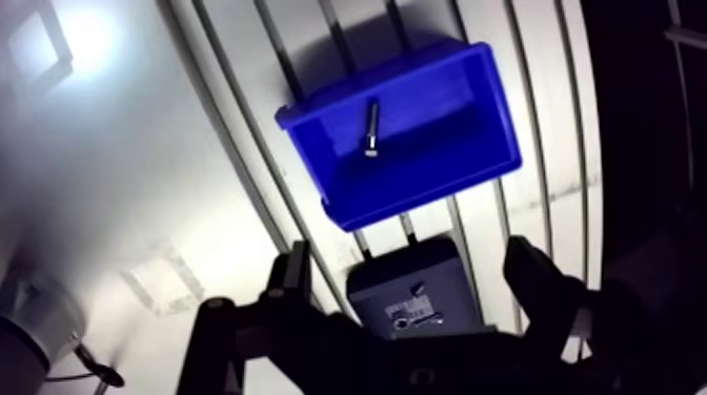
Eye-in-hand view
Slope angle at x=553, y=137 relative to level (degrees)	0 deg
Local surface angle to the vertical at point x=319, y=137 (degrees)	25 deg
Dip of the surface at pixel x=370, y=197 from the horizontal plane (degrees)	80 deg
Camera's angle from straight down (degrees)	28 deg
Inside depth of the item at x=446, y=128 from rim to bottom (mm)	69 mm
